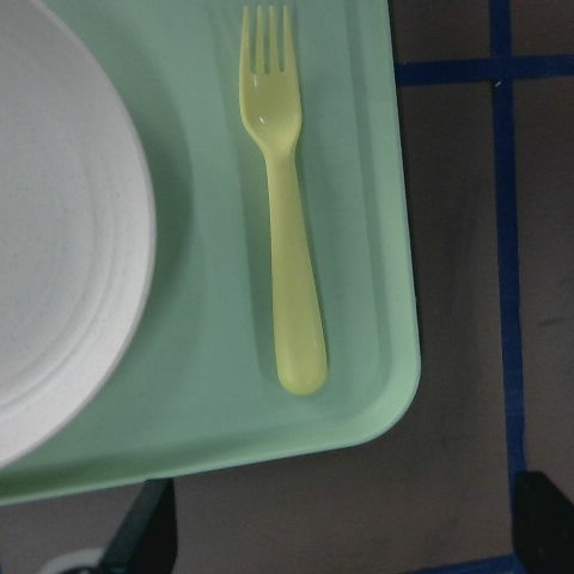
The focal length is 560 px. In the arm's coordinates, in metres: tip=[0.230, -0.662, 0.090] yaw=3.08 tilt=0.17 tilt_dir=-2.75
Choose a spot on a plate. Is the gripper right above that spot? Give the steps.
Plate: pixel (35, 215)
Going straight down, the gripper lands at: (298, 414)
Error right in the picture ≈ -0.104 m
Error up in the picture ≈ 0.089 m
Picture right, in the arm's axes = (cos(yaw), sin(yaw)) = (cos(3.08), sin(3.08)) = (-0.998, 0.062)
Picture up, in the arm's axes = (-sin(yaw), cos(yaw)) = (-0.062, -0.998)
Move = error right × picture right + error up × picture up = -0.104 × (-0.998, 0.062) + 0.089 × (-0.062, -0.998) = (0.098, -0.095) m
Goal = tip + move = (0.230, -0.662) + (0.098, -0.095) = (0.328, -0.757) m
Length of the move = √(0.098² + (-0.095)²) = 0.136 m
Lined up (within 0.02 m)? 0.136 ≥ 0.02, so no
